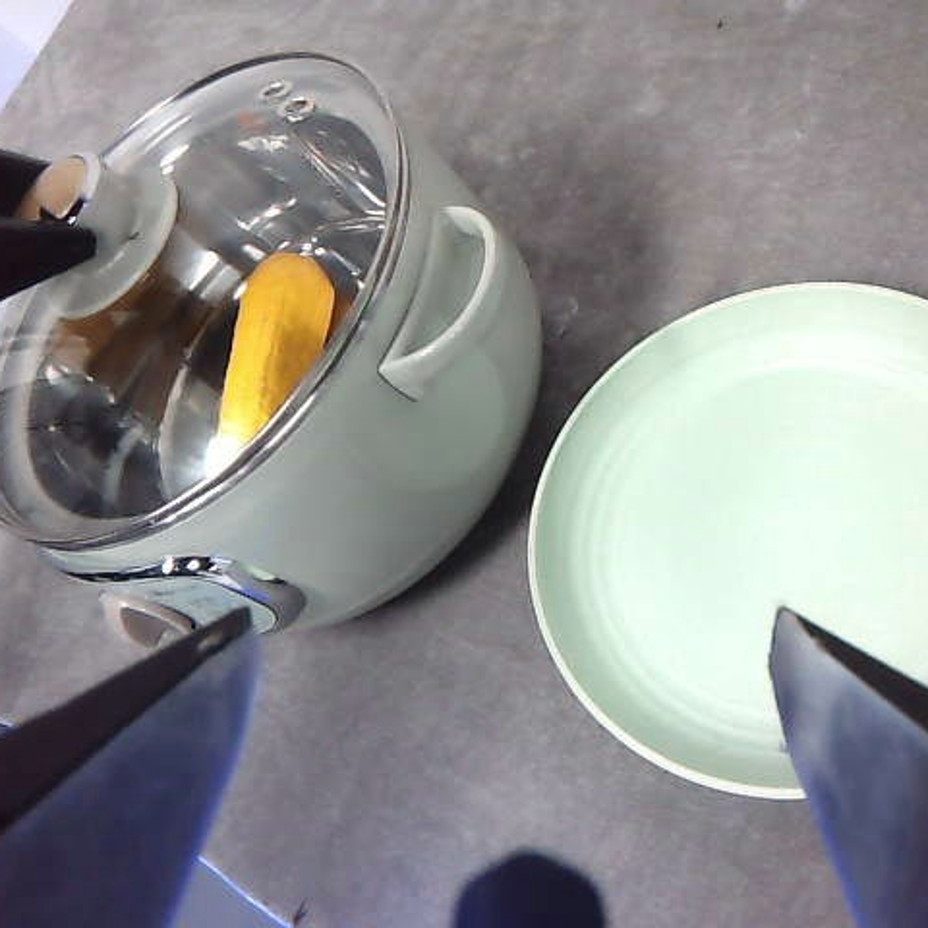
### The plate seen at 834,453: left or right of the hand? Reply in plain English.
That's right.

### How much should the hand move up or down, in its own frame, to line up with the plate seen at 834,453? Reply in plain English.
It's 0.050 m down.

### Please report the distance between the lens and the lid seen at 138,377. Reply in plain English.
Looks like 0.447 m.

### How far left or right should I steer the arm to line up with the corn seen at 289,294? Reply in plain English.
0.109 m to the left.

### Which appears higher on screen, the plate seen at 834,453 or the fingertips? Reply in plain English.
The plate seen at 834,453 is higher in the 2D image.

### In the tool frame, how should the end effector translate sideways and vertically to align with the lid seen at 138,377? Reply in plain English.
Move the gripper 0.192 m to the left and 0.049 m down.

